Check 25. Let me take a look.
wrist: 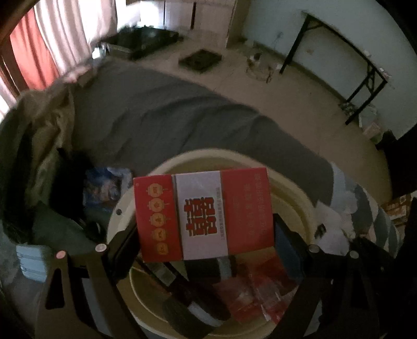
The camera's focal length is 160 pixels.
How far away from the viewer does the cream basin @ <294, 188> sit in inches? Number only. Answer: 7.5
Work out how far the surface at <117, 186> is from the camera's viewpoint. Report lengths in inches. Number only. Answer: 7.5
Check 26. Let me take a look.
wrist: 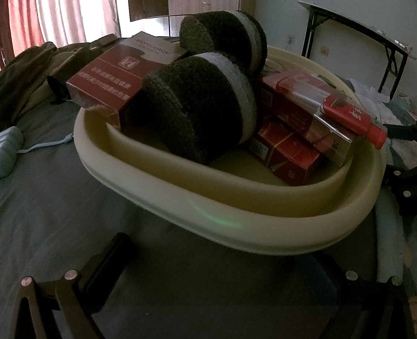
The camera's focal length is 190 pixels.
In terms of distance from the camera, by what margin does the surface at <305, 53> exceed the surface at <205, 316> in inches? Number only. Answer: 44.9
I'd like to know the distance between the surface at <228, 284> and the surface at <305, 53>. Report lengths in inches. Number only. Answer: 68.9
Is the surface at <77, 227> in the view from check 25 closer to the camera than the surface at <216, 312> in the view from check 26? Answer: no
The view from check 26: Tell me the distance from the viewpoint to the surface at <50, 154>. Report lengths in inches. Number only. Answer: 6.0
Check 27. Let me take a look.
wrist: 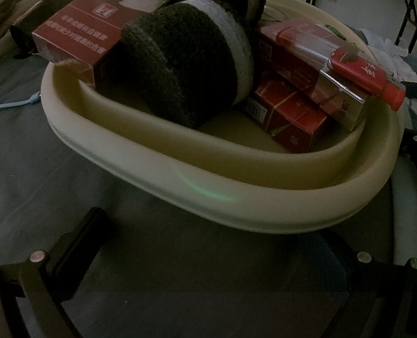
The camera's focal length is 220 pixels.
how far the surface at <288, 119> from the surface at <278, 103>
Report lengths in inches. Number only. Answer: 0.4
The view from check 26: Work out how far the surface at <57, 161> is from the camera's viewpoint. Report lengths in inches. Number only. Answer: 5.8
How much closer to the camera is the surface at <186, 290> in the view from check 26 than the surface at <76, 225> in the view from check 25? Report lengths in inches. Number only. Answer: 2.9
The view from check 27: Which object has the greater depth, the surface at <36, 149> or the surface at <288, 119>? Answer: surface at <36, 149>
